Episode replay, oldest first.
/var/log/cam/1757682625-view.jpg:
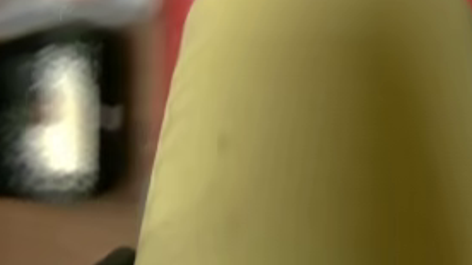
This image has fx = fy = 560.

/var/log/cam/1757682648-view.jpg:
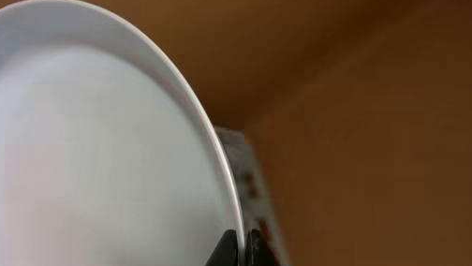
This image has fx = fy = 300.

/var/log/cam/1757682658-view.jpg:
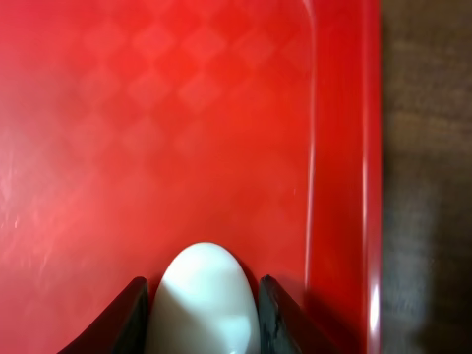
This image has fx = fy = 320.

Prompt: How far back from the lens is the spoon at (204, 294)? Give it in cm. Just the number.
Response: 8.9

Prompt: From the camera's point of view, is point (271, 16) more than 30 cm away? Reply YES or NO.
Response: NO

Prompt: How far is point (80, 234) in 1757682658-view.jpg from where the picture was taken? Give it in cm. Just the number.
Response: 9.9

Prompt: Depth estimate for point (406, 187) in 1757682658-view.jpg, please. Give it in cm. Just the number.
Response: 11.4

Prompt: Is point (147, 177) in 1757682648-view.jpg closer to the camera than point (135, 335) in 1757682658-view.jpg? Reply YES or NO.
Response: NO

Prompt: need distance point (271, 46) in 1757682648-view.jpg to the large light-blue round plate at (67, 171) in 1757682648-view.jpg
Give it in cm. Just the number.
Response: 43.8

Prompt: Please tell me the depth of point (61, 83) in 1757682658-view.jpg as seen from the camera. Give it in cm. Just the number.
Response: 10.6

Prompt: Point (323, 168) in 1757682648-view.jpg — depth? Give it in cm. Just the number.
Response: 60.5

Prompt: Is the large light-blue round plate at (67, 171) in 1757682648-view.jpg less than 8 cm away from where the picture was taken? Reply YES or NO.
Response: NO

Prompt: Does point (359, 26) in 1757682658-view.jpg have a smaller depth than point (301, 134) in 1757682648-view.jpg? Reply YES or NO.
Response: YES

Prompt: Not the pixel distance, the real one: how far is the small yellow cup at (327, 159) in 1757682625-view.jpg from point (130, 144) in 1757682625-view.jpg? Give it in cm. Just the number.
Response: 50.5

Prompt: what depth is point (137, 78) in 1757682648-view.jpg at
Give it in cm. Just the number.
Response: 12.5

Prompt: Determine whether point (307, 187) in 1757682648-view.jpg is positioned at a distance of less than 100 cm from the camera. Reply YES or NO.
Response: YES

